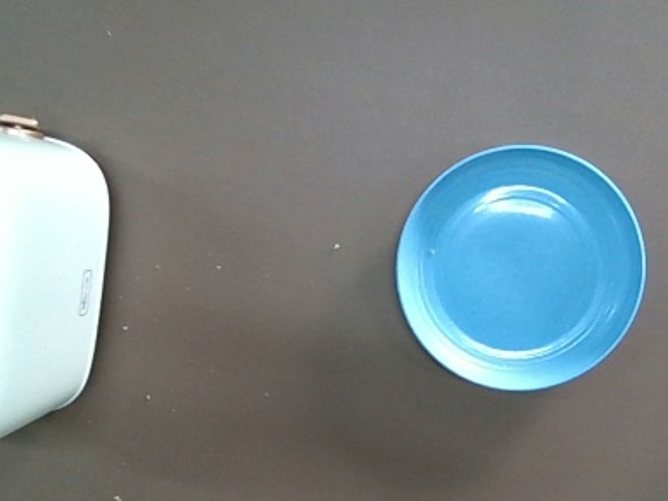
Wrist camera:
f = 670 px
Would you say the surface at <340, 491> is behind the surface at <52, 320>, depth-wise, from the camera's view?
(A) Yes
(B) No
A
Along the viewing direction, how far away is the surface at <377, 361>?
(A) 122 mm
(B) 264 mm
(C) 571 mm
C
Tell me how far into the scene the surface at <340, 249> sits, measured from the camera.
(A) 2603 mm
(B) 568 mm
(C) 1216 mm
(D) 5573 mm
B
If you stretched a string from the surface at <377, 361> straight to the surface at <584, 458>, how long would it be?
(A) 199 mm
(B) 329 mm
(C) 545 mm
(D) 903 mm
A
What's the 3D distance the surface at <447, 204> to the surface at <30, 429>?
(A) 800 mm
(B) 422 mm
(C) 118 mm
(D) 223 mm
B
